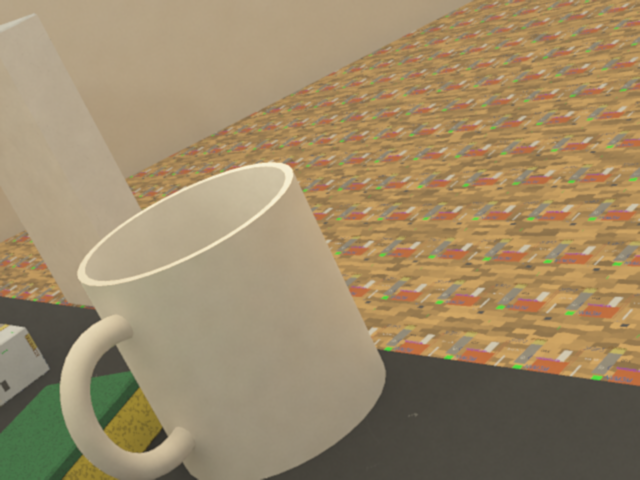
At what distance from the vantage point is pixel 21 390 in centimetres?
57.2

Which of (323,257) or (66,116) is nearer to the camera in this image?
(323,257)

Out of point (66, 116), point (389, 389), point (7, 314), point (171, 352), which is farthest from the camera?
point (66, 116)

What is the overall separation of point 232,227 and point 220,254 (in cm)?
8.4

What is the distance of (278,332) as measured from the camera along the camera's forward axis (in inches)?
14.82

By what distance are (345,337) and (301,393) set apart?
0.028 meters

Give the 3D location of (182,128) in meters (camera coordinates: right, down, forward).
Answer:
(-0.508, -0.412, 3.986)

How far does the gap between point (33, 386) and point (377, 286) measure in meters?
1.637

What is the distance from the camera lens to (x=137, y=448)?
0.444 metres

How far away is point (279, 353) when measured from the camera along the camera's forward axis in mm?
378

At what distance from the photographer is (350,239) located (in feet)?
8.136

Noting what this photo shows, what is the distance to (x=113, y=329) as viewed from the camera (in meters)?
0.373

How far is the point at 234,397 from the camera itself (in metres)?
0.379

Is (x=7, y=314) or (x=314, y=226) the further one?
(x=7, y=314)

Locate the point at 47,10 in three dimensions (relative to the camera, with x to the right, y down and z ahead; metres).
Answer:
(-0.948, -0.798, 3.756)

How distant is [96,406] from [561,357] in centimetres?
131.4

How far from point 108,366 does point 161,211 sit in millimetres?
142

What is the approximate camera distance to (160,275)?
14.27 inches

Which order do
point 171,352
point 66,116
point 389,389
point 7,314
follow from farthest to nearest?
1. point 66,116
2. point 7,314
3. point 389,389
4. point 171,352

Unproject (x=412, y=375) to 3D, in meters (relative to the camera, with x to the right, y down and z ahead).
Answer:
(0.035, 0.052, 0.414)

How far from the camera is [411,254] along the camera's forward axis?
2257 mm

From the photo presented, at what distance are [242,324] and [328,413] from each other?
4.9 centimetres
